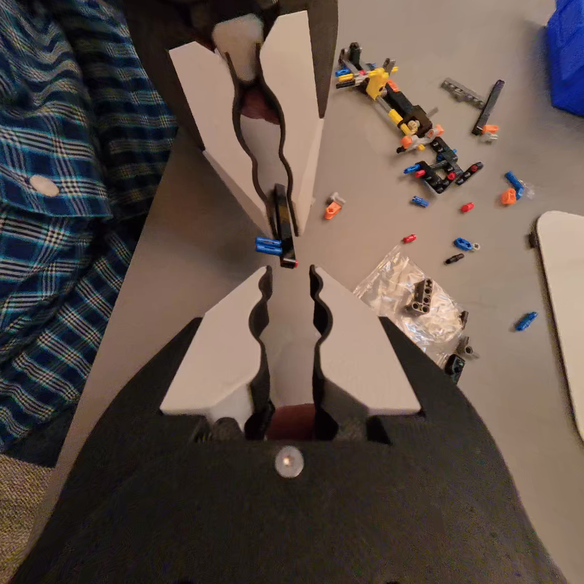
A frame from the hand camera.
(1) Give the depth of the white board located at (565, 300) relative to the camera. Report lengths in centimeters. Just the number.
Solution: 21.9
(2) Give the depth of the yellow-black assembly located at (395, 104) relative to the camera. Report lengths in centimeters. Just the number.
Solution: 26.4
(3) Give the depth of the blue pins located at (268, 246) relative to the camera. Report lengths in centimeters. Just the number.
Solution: 15.3
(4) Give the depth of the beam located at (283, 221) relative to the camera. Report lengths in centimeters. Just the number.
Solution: 16.1
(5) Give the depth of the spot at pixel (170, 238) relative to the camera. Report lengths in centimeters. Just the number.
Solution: 19.3
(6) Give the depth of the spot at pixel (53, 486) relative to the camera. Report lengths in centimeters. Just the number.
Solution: 13.9
